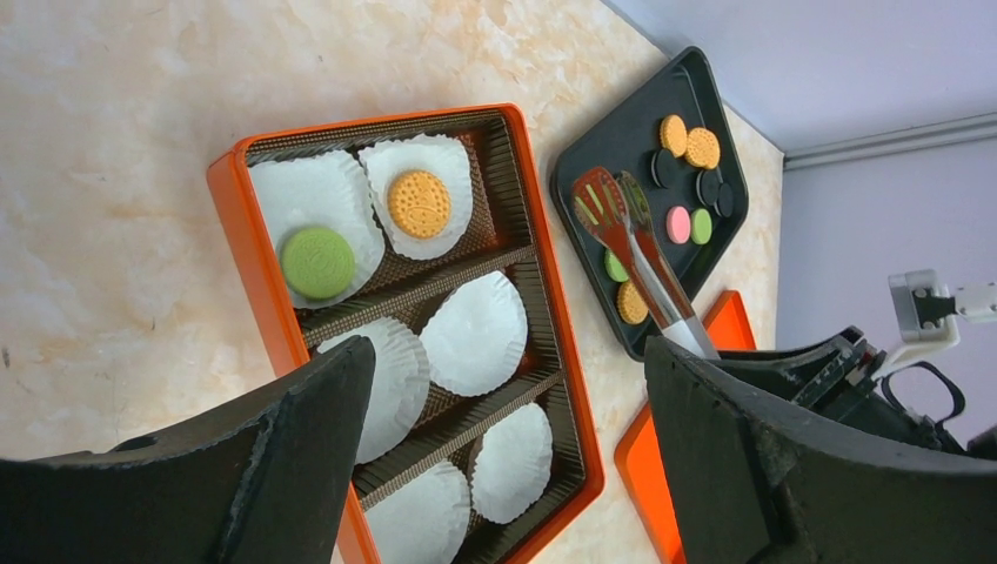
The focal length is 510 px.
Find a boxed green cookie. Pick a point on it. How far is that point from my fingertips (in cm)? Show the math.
Where the fingertips would meet: at (507, 348), depth ≈ 14.9 cm
Boxed green cookie: at (316, 262), depth ≈ 30.6 cm
Ahead = object depth - fingertip depth = 30.6 - 14.9 = 15.7 cm
Right of the fingertips ≈ -11.5 cm
Down from the fingertips ≈ -3.1 cm
Total distance = sqrt(ahead^2 + right^2 + down^2) = sqrt(15.7^2 + (-11.5)^2 + (-3.1)^2) = 19.7 cm
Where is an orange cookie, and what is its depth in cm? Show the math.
Pixel: (419, 203)
Edges: (419, 170), (419, 239)
Size in pixels = 239 - 170 = 69 px
Actual size ≈ 4.8 cm
Distance = focal length * actual size / size in pixels = 510 * 4.8 / 69 = 35.5 cm
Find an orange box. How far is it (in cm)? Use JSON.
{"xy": [238, 235], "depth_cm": 26.9}
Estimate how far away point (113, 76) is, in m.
0.253
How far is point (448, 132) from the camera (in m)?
0.359
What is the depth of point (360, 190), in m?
0.316
